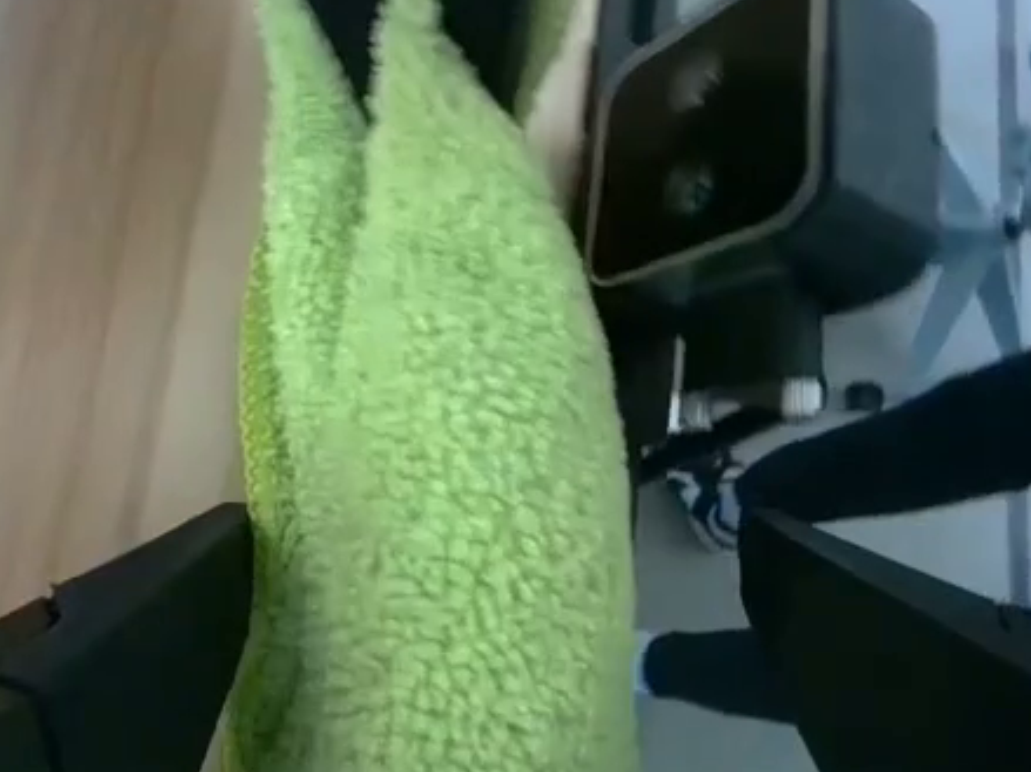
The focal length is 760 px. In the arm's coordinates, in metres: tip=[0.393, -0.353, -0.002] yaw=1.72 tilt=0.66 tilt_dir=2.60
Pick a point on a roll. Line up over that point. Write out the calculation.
Roll: at (447, 449)
Where the gripper would land: (499, 540)
Error right in the image ~ -0.017 m
Error up in the image ~ 0.012 m
Image right, in the arm's axes = (cos(yaw), sin(yaw)) = (cos(1.72), sin(1.72)) = (-0.149, 0.989)
Image up, in the arm's axes = (-sin(yaw), cos(yaw)) = (-0.989, -0.149)
Move = error right * image right + error up * image up = -0.017 * (-0.149, 0.989) + 0.012 * (-0.989, -0.149) = (-0.009, -0.019) m
New position = tip + move = (0.393, -0.353) + (-0.009, -0.019) = (0.384, -0.372) m
Length of the move = sqrt((-0.009)**2 + (-0.019)**2) = 0.021 m
Lined up to begin with (within 0.02 m)? 0.021 >= 0.02, so no
